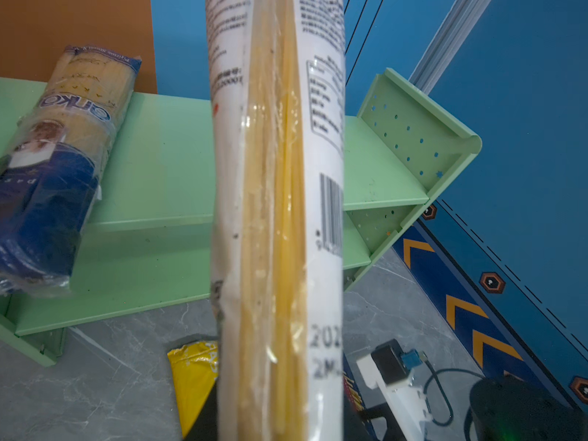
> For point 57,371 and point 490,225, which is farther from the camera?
point 490,225
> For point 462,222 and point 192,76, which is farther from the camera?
point 462,222
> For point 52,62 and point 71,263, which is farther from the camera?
point 52,62
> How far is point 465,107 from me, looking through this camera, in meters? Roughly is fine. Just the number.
0.57
